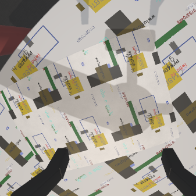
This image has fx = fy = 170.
By how much should the gripper move forward to bring its tips level with the sheet of paper at (x=96, y=103)? Measure in centimeters. Just the number.
14.1
left/right distance from the fingertips to the sheet of paper at (x=96, y=103)
Measure in centimeters.
left by 3.2
